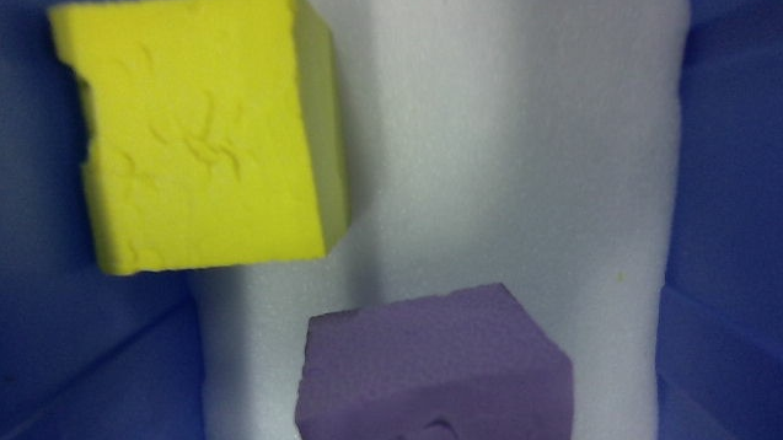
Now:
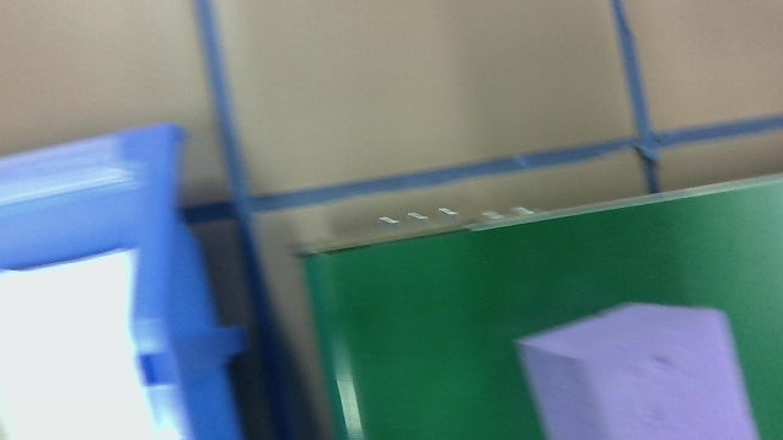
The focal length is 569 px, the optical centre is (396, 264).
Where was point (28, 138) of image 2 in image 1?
out of view
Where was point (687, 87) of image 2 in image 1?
out of view
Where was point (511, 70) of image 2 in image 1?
out of view
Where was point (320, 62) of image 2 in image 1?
out of view
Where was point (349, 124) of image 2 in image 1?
out of view
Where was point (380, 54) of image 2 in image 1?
out of view
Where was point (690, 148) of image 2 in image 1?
out of view
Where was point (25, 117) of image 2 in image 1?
out of view
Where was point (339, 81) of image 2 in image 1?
out of view
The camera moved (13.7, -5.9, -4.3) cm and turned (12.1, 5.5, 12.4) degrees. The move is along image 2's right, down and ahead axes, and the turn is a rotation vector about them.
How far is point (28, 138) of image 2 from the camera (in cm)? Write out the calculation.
Same point in image 1: out of view, so can't triangulate
Depth by eye: about 32.8 cm
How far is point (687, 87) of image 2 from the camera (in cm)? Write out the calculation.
Same point in image 1: out of view, so can't triangulate
Depth by eye: about 35.9 cm
